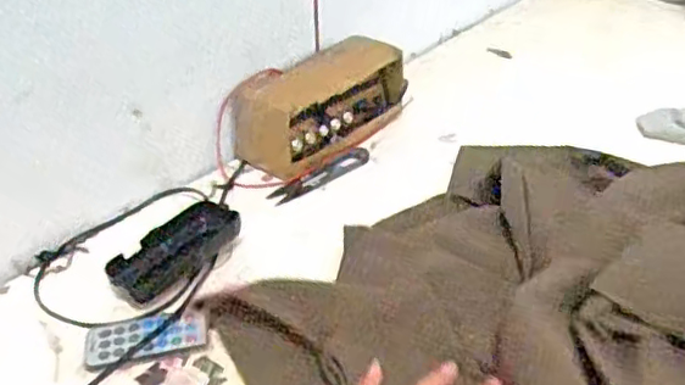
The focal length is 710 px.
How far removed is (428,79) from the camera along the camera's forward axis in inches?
31.21

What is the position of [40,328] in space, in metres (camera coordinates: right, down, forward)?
(-0.216, 0.097, 0.506)

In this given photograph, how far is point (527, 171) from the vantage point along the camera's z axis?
53.8 centimetres

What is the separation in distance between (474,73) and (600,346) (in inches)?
18.24

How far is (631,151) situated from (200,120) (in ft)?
1.360

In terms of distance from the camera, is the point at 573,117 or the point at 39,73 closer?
the point at 39,73

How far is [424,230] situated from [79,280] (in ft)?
0.881

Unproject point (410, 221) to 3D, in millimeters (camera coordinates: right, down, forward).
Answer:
(54, 23, 559)

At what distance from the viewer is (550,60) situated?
2.829ft

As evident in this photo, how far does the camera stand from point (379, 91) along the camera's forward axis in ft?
2.363

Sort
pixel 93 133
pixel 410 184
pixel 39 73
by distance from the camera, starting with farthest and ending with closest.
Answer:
pixel 410 184, pixel 93 133, pixel 39 73

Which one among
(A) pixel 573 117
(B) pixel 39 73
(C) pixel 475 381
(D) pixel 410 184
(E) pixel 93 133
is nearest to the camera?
(C) pixel 475 381

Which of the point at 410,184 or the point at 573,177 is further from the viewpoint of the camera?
the point at 410,184

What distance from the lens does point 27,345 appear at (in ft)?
1.608

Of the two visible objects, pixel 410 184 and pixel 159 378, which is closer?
pixel 159 378

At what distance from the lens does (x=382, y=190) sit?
2.169 ft

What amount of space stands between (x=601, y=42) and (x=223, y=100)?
0.527m

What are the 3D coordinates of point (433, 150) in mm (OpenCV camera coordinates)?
(90, -42, 698)

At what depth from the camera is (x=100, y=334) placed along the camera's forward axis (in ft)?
1.634

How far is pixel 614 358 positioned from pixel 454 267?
0.416 ft

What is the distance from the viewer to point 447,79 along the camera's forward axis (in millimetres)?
801

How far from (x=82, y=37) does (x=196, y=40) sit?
11.8cm

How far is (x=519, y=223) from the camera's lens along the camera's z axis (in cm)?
51.8
